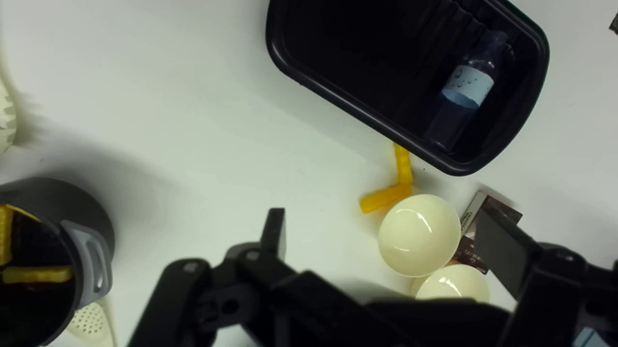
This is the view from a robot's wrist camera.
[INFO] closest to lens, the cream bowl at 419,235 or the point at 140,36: the point at 140,36
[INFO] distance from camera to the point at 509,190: 0.375 meters
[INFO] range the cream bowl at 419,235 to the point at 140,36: 0.312 meters
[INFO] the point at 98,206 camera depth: 0.308 meters
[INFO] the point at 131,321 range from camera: 0.344 meters
